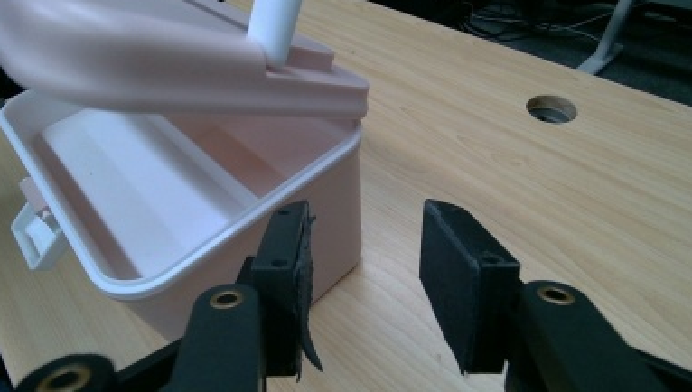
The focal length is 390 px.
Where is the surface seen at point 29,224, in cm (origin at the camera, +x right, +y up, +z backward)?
(-19.3, -1.8, -23.2)

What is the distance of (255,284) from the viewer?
0.236 ft

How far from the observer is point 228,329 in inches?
2.35

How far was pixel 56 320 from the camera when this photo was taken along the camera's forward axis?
0.984 feet

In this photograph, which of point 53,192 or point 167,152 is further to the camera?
point 167,152

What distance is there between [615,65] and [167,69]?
6.273 ft

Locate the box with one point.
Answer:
[177, 223]

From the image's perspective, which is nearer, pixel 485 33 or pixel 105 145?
pixel 105 145

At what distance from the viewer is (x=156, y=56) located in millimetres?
127

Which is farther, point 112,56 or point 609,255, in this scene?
point 609,255

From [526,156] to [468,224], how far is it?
333mm

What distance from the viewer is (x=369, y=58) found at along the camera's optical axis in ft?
1.695

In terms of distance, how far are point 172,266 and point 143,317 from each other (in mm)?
34

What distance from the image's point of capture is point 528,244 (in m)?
0.317

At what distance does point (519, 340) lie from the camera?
0.228ft

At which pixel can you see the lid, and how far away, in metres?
(141, 56), 0.124 metres

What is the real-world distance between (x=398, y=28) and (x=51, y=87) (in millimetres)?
519

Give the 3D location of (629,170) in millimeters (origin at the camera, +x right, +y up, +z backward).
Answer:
(256, 23, -361)

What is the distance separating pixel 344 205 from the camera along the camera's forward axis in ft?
0.803
